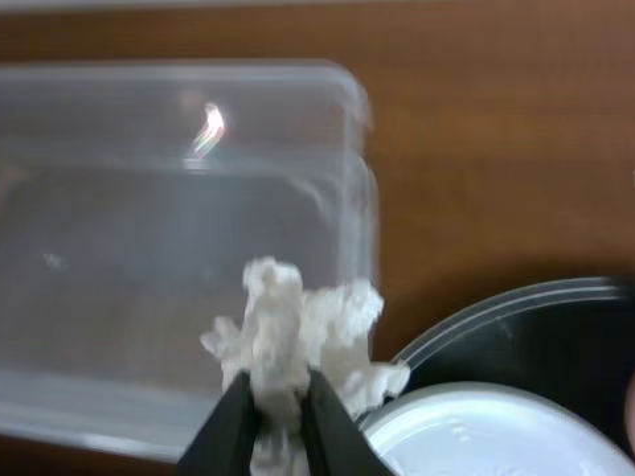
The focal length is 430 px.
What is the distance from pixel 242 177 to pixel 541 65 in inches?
9.36

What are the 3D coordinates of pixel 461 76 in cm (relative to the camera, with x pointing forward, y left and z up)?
(33.3, -10.8, 12.3)

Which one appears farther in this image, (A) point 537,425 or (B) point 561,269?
(B) point 561,269

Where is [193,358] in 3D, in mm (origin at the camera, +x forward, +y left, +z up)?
(285, 84, -82)

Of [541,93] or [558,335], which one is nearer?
[558,335]

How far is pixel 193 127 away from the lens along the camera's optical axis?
0.32m

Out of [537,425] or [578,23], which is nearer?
[537,425]

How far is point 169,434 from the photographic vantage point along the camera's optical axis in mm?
271

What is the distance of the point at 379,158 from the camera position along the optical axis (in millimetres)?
319

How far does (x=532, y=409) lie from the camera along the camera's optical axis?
0.25m

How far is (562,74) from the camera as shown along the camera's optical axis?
1.072 feet

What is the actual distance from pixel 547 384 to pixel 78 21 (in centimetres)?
47.6

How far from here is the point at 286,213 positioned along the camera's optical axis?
0.31 meters

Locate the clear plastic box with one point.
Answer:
[58,265]

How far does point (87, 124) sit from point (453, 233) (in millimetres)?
292

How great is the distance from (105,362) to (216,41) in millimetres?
274

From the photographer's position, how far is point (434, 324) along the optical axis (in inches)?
11.09

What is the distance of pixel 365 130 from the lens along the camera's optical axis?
1.071 ft
